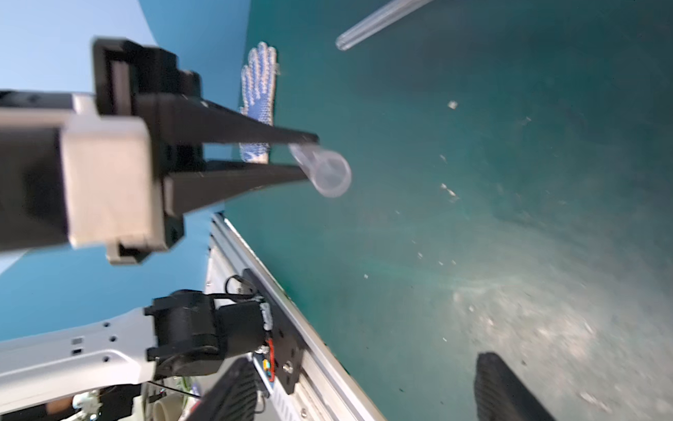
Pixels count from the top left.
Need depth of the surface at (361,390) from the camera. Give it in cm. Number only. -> 33.9
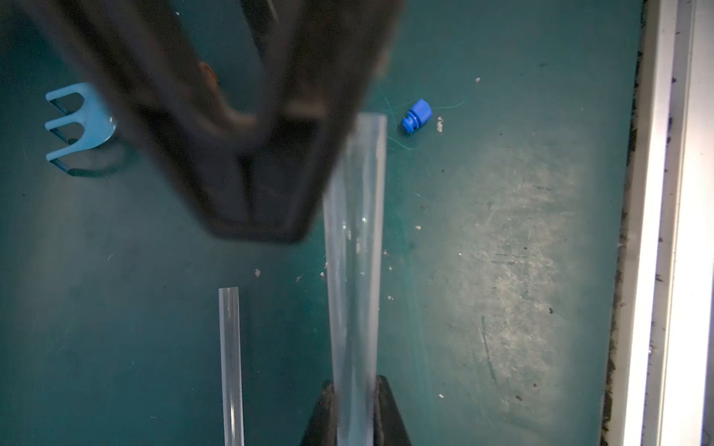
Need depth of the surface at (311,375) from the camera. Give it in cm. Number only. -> 19.9
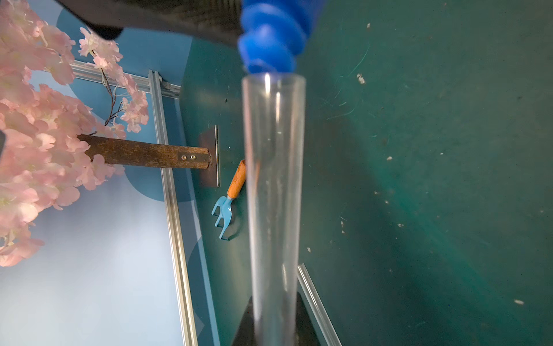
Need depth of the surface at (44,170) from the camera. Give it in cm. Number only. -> 23.0
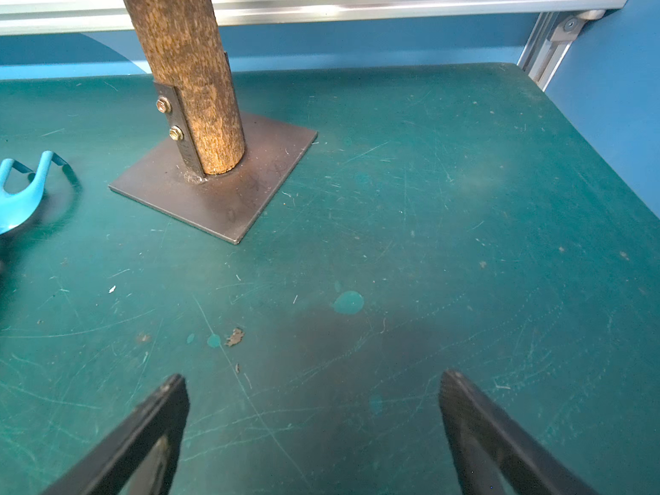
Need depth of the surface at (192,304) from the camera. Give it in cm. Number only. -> 18.3
